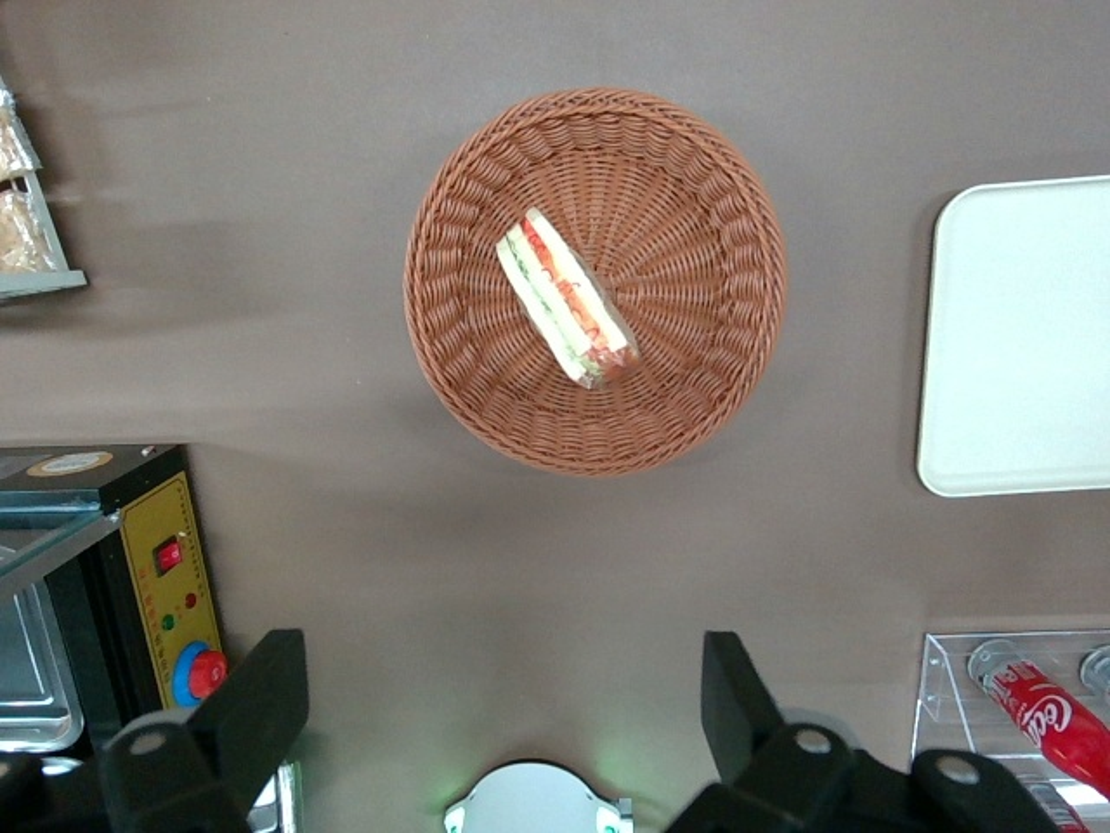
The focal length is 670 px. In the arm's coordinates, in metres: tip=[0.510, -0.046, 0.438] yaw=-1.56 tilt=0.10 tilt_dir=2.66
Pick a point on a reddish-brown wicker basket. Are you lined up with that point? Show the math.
Reddish-brown wicker basket: at (694, 172)
Going straight down, the gripper lands at: (565, 359)
Gap right in the image ≈ 0.101 m
Gap up in the image ≈ 0.148 m
Image right, in the arm's axes = (cos(yaw), sin(yaw)) = (cos(-1.56), sin(-1.56)) = (0.011, -1.000)
Image up, in the arm's axes = (-sin(yaw), cos(yaw)) = (1.000, 0.011)
Move = gap right · image right + gap up · image up = 0.101 · (0.011, -1.000) + 0.148 · (1.000, 0.011) = (0.149, -0.099) m
Goal = tip + move = (0.510, -0.046) + (0.149, -0.099) = (0.659, -0.145) m
Length of the move = √(0.149² + (-0.099)²) = 0.179 m
Lined up (within 0.02 m)? 0.179 ≥ 0.02, so no
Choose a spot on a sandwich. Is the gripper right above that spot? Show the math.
Sandwich: at (562, 299)
Going straight down, the gripper lands at: (565, 359)
Gap right in the image ≈ 0.002 m
Gap up in the image ≈ 0.058 m
Image right, in the arm's axes = (cos(yaw), sin(yaw)) = (cos(-1.56), sin(-1.56)) = (0.011, -1.000)
Image up, in the arm's axes = (-sin(yaw), cos(yaw)) = (1.000, 0.011)
Move = gap right · image right + gap up · image up = 0.002 · (0.011, -1.000) + 0.058 · (1.000, 0.011) = (0.058, -0.001) m
Goal = tip + move = (0.510, -0.046) + (0.058, -0.001) = (0.568, -0.047) m
Length of the move = √(0.058² + (-0.001)²) = 0.058 m
Lined up (within 0.02 m)? 0.058 ≥ 0.02, so no
